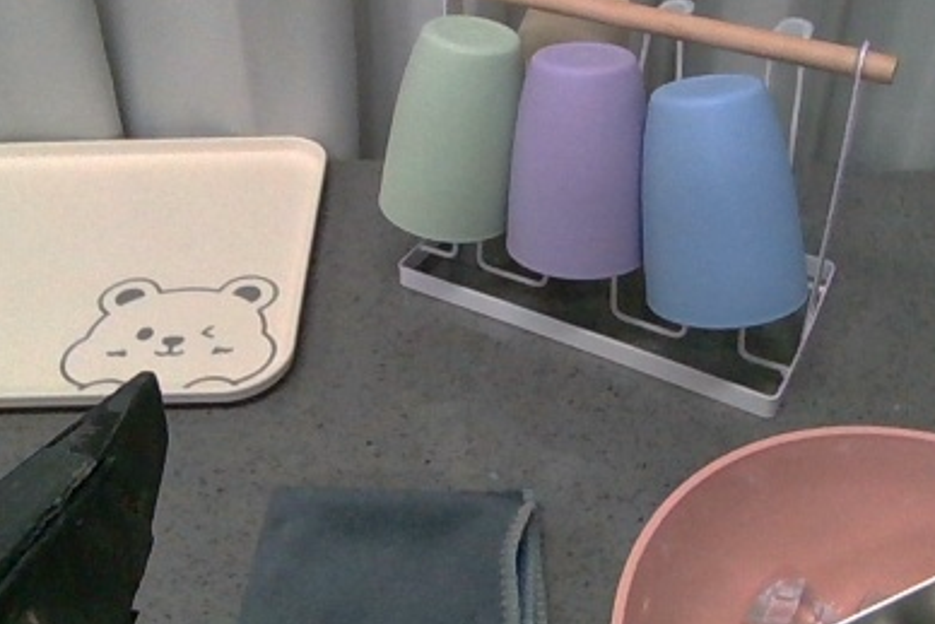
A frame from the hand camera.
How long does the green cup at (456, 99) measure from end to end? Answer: The real-world length of the green cup at (456, 99) comes to approximately 12.0 centimetres.
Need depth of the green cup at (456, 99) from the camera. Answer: From the look of it, the green cup at (456, 99) is 48.8 centimetres from the camera.
